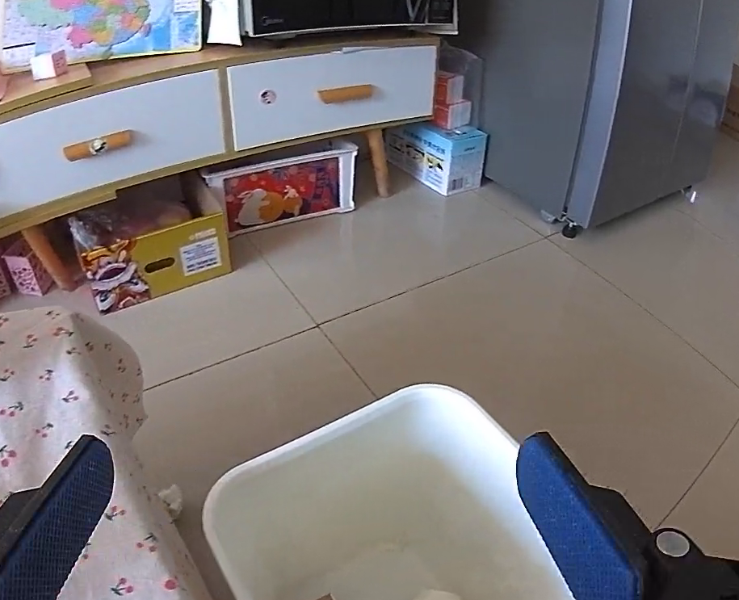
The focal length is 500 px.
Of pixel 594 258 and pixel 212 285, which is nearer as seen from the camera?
pixel 212 285

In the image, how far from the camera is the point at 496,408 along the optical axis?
0.725 meters

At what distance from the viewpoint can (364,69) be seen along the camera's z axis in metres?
0.939

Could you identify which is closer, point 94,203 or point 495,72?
point 94,203

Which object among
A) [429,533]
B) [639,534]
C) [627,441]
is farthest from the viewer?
[627,441]

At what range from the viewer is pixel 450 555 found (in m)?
0.462

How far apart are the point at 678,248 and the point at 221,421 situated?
3.782ft

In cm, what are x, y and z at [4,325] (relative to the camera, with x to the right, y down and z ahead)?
(-31.0, 2.2, 34.2)

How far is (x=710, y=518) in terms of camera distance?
1.814 ft

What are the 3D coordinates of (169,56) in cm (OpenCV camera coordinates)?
(-36.8, -46.6, 80.8)

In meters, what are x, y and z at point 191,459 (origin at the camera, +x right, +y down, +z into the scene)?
(-0.238, 0.218, 0.621)

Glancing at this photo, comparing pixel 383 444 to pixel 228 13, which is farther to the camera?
pixel 228 13

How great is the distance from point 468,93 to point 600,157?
390 millimetres

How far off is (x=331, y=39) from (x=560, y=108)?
0.514m

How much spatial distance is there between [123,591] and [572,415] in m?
0.676

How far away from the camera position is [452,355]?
2.652 ft

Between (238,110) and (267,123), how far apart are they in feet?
0.225

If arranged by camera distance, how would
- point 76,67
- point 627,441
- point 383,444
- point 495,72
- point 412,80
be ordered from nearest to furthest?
point 383,444, point 627,441, point 76,67, point 412,80, point 495,72

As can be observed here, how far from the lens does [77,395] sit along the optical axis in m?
0.305

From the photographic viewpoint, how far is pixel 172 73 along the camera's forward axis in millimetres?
747

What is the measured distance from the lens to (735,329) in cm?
88.5

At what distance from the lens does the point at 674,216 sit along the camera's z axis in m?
1.257

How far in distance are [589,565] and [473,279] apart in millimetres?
920
